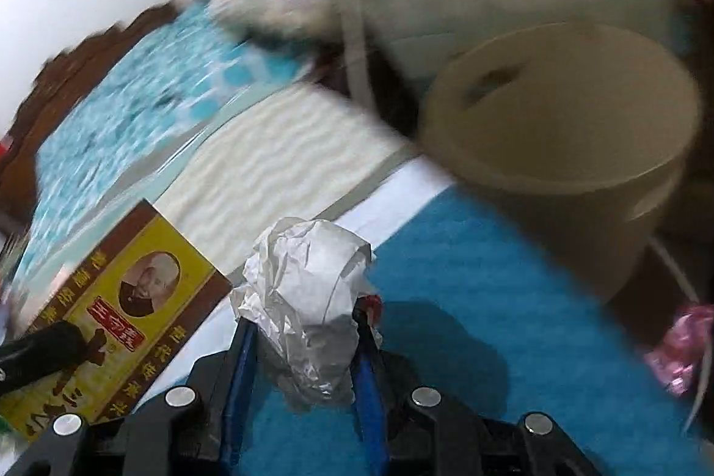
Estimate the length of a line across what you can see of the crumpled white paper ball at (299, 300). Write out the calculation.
True span ≈ 5.0 cm
Opposite edges: (280, 385), (319, 219)
Span in the image = √((319 − 280)² + (385 − 219)²) = 171 px
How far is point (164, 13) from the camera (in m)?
1.964
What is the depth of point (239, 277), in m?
0.245
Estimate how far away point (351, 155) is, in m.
0.269
